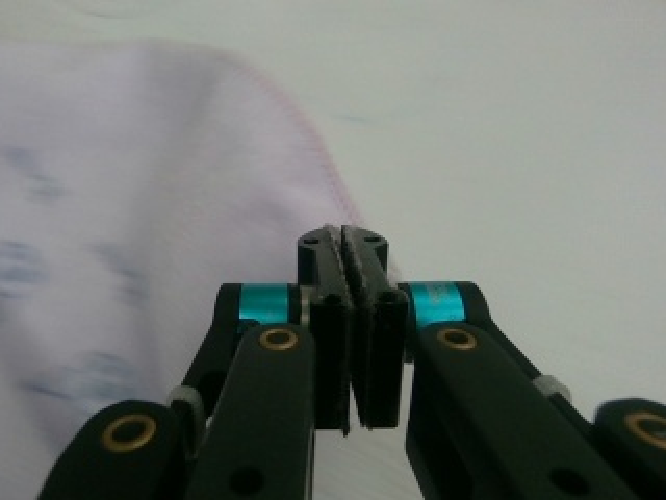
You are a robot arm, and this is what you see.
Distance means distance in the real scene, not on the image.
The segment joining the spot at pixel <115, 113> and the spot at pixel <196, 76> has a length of 38 millimeters.
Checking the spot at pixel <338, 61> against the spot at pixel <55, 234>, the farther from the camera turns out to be the spot at pixel <338, 61>.
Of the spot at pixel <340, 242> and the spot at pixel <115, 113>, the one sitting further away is the spot at pixel <115, 113>.
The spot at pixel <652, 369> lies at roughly 149 millimeters from the camera.
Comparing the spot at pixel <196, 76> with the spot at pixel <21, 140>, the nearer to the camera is the spot at pixel <21, 140>.
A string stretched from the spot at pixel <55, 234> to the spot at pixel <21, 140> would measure 49 millimeters.
